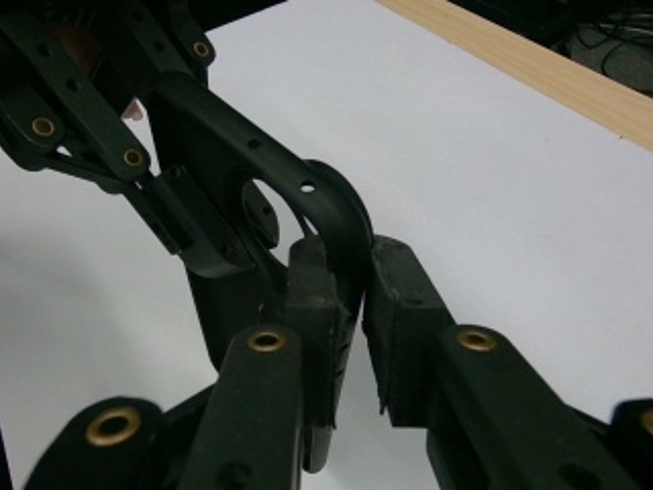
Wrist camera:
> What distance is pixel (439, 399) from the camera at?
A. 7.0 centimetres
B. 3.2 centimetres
A. 7.0 centimetres
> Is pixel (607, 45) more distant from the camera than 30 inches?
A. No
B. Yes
B. Yes
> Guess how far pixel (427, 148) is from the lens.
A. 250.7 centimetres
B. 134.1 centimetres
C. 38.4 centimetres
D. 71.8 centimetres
C. 38.4 centimetres
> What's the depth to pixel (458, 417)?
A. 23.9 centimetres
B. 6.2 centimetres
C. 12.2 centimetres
B. 6.2 centimetres
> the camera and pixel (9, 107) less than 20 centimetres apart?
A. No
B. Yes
B. Yes
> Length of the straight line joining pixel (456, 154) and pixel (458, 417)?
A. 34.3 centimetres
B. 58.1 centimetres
A. 34.3 centimetres
